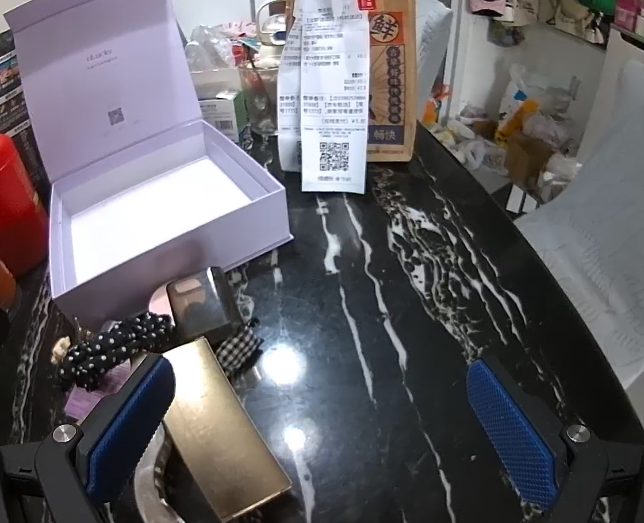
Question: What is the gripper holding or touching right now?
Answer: The gripper's jaws are open and nothing is held between them.

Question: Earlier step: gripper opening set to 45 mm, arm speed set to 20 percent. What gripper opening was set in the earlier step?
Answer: The gripper opening was set to 45 mm.

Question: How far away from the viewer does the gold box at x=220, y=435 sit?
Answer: 167 mm

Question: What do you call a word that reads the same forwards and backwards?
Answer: A palindrome

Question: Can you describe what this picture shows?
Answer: An open two-jaw gripper is over a glossy dark table cluttered with an open pale box, a paper bag with receipts, a gold box and hair accessories, with more clutter in the background.

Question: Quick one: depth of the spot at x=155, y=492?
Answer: 162 mm

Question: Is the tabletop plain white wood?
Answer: No, it's black with white marble-like veins.

